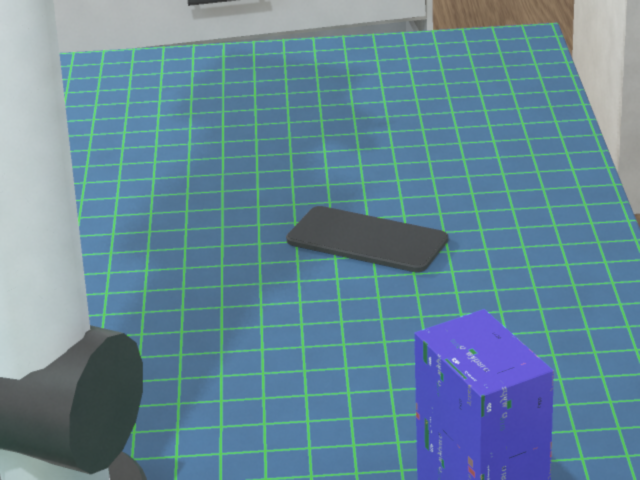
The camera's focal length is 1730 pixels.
The phone at (368, 238) is how far from the camera? Use meters. Round it.

1.7

What depth would a depth sensor at the camera report for the surface at (140, 418)? Use meters. Round it.

1.5

nearer the camera? the surface at (62, 123) or the surface at (383, 220)

surface at (62, 123)

What's the depth to the surface at (504, 374)? Use meters. Round it.

1.2

Camera-to-surface at (9, 239) range? Use meters. Round it.

1.2

How far off is the surface at (421, 334) from the phone at (368, 238)? Use meters. Round it.

0.4

Give me the depth of the surface at (421, 334). Use meters. Round it.

1.3

Looking at this photo, what's the depth of the surface at (130, 456)? Use meters. Round it.

1.4

